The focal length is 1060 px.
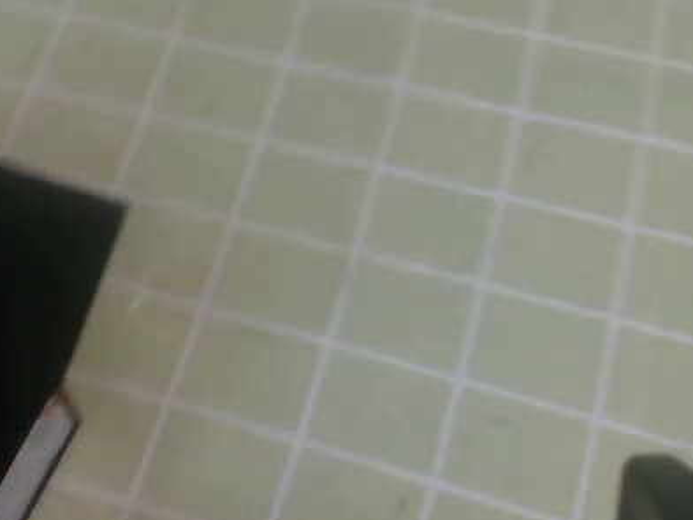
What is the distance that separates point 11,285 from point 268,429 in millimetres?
103

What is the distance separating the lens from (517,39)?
46.5 centimetres

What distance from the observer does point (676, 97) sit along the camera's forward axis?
1.478ft

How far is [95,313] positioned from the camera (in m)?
0.400

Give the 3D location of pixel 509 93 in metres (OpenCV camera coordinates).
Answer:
(0.067, -0.068, 0.451)

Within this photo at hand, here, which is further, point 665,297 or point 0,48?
point 0,48

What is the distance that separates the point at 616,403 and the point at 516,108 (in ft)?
0.433

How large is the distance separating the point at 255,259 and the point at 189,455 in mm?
83

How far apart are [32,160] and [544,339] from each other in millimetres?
218

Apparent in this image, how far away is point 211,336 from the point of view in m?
0.396

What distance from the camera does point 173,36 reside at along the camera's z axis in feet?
1.528

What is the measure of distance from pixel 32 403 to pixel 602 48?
0.912 feet

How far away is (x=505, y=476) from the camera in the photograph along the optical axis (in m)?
0.372

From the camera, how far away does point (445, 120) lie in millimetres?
445

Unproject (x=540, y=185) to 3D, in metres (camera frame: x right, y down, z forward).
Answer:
(0.076, -0.029, 0.430)

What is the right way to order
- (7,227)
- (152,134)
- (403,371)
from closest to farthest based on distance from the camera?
(7,227)
(403,371)
(152,134)

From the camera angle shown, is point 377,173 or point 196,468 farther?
point 377,173

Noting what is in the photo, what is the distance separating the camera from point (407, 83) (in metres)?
0.454

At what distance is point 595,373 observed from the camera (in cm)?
39.2

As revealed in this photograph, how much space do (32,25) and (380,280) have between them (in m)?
0.200

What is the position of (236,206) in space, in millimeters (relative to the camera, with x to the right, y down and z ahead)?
(-44, -21, 424)

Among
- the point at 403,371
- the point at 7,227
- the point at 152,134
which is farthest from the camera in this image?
the point at 152,134

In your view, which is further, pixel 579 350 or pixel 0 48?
pixel 0 48
